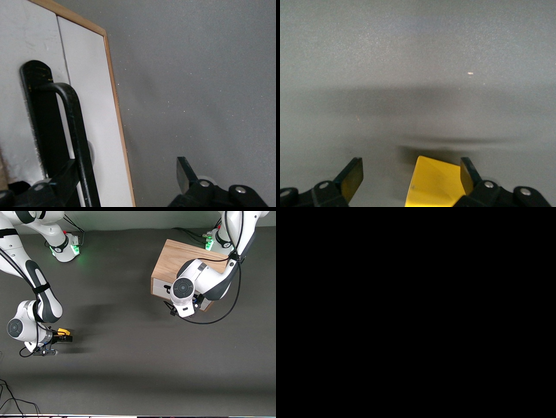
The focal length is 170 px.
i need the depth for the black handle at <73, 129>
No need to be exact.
135 mm
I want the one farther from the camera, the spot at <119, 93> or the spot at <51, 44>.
the spot at <119, 93>
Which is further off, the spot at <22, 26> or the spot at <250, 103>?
the spot at <250, 103>
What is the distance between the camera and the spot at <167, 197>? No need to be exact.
299 mm
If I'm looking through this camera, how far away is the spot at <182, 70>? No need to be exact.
258 mm
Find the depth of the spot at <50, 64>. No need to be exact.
160 mm
